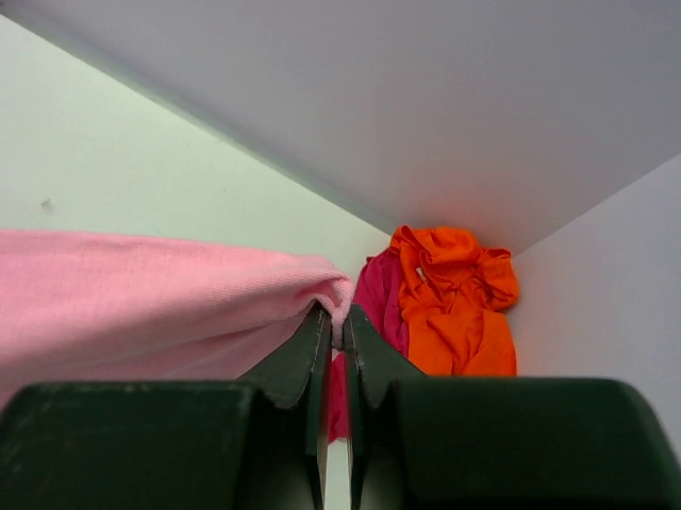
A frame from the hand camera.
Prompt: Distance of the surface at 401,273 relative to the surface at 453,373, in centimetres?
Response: 17.6 cm

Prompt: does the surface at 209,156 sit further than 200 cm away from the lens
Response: no

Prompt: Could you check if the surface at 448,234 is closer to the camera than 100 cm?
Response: yes

